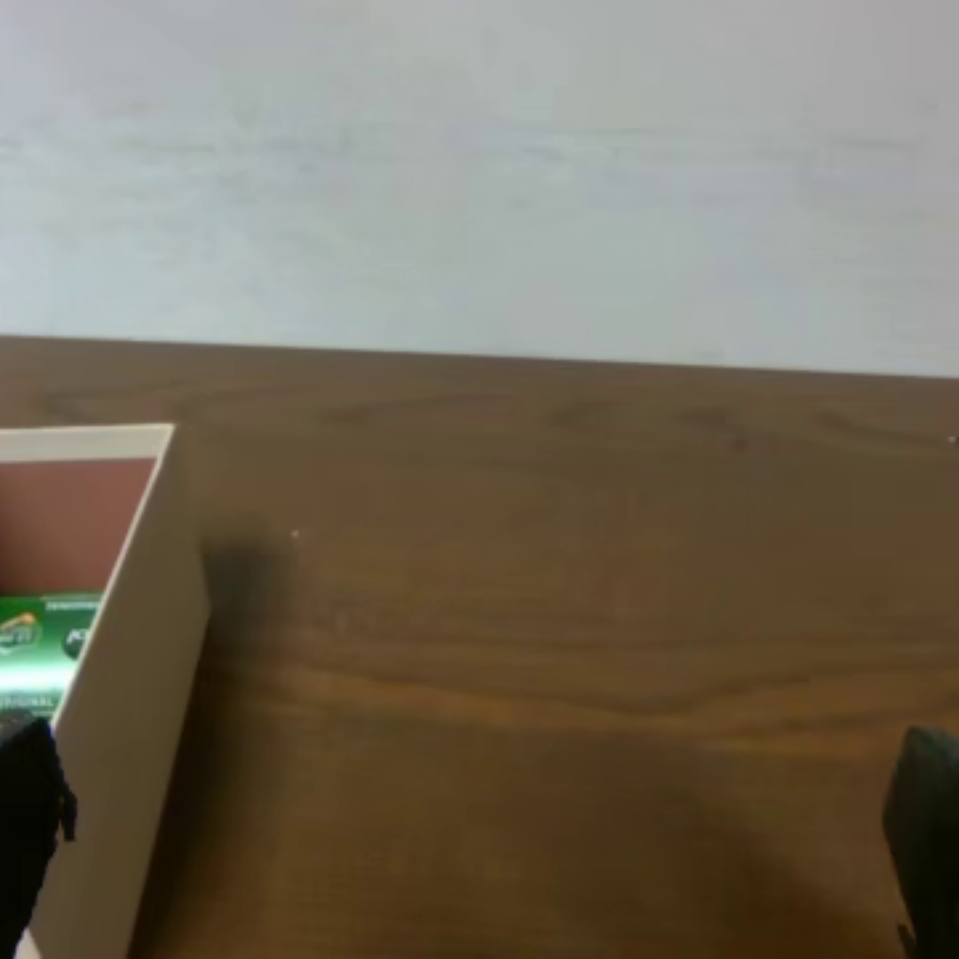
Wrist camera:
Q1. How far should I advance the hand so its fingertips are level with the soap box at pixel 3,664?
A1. 6.9 in

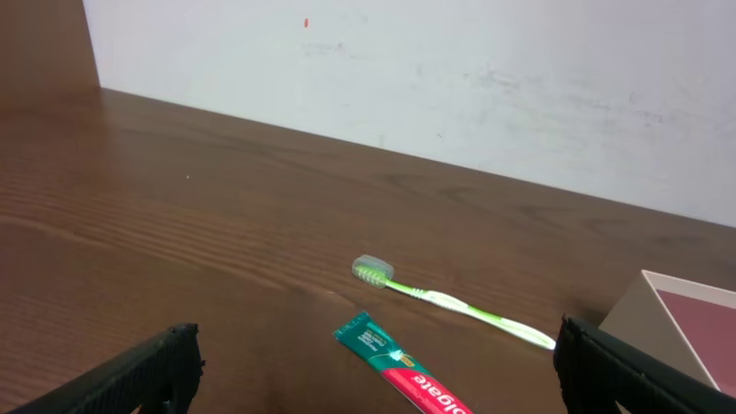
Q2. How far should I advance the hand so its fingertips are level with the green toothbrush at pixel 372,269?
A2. 8.7 in

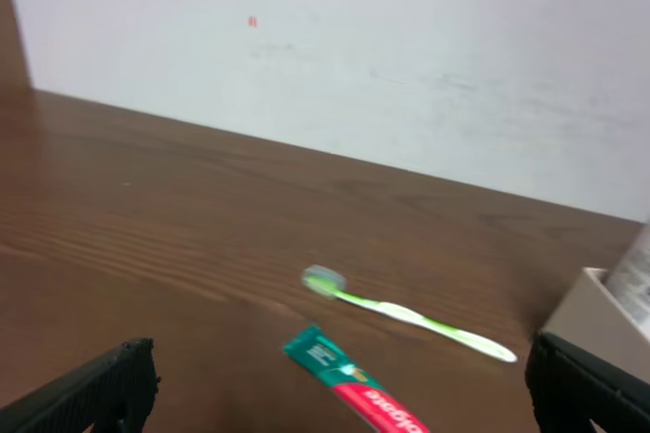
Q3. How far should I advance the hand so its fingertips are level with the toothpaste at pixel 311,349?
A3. 5.7 in

